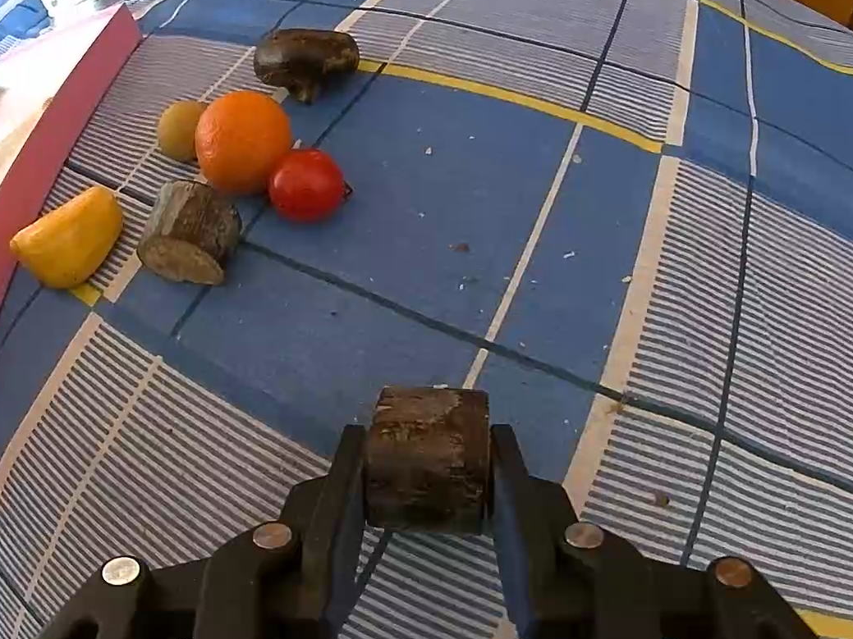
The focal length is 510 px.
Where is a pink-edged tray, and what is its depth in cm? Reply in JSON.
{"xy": [24, 89], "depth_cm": 25.8}
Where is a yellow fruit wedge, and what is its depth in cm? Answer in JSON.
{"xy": [69, 240], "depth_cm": 15.7}
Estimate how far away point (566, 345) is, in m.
0.151
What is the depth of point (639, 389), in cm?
14.2
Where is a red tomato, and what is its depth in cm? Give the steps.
Pixel: (306, 184)
Edges: (279, 213), (332, 160)
Size in pixels = √((332 - 279)² + (213 - 160)²) = 75 px
Physical size ≈ 2.6 cm
Depth = focal length · physical size / size in pixels = 510 · 2.6 / 75 = 17.7 cm
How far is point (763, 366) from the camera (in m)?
0.141
